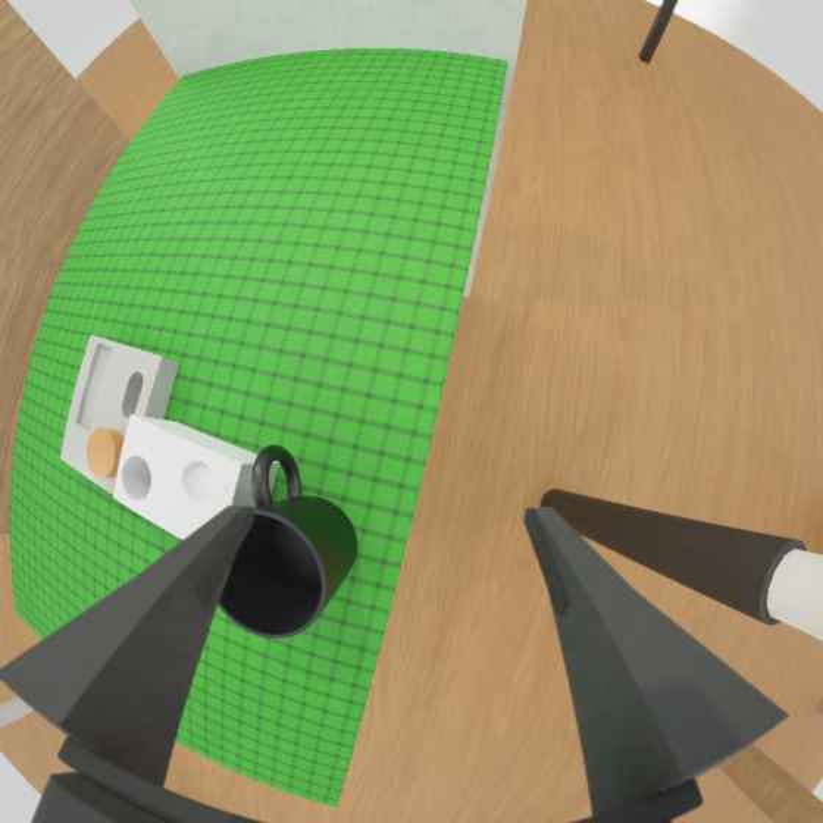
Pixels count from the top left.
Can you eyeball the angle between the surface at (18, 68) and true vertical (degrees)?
Approximately 0°.

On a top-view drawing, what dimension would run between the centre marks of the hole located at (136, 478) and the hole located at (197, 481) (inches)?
Approximately 2.3 in.

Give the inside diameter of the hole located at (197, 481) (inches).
Approximately 1.0 in.

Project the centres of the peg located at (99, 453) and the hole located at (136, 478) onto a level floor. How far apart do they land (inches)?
Approximately 2.6 in.

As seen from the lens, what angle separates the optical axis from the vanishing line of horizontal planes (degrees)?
Approximately 82°.

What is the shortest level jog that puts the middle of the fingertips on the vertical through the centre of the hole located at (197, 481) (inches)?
Approximately 5.2 in.

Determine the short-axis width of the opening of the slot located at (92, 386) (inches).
Approximately 1.1 in.

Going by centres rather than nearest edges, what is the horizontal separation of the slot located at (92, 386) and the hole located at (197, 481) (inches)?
Approximately 7.0 in.

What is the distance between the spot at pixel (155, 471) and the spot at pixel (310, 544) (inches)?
Approximately 5.2 in.

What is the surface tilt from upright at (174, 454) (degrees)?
Approximately 90°.

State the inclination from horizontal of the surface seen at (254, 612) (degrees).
Approximately 90°.

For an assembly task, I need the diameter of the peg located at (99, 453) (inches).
Approximately 1.6 in.

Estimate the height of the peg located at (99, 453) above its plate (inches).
Approximately 0.6 in.

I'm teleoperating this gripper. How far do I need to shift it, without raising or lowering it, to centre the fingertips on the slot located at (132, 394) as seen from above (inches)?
Approximately 9.5 in.

